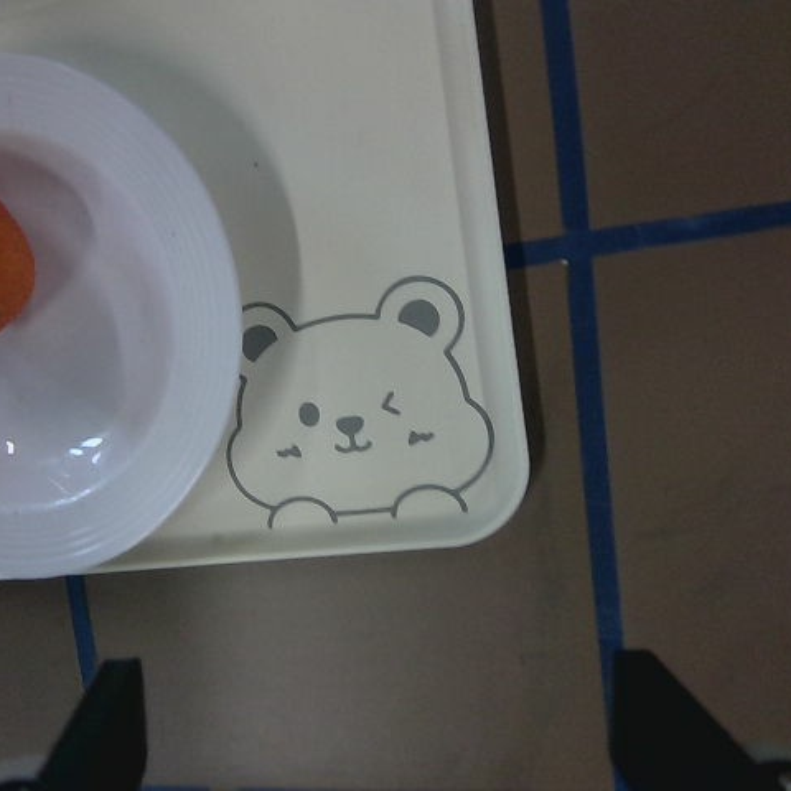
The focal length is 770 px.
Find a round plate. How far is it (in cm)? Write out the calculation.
Position in the image: (32, 452)
Edges: (12, 55), (12, 575)
Span in pixels = 575 - 55 = 520 px
Real span ≈ 23.1 cm
Distance from the camera = focal length * real span / span in pixels = 770 * 23.1 / 520 = 34.2 cm
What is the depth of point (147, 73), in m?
0.327
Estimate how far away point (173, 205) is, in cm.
30.6
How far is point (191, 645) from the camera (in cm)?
36.1
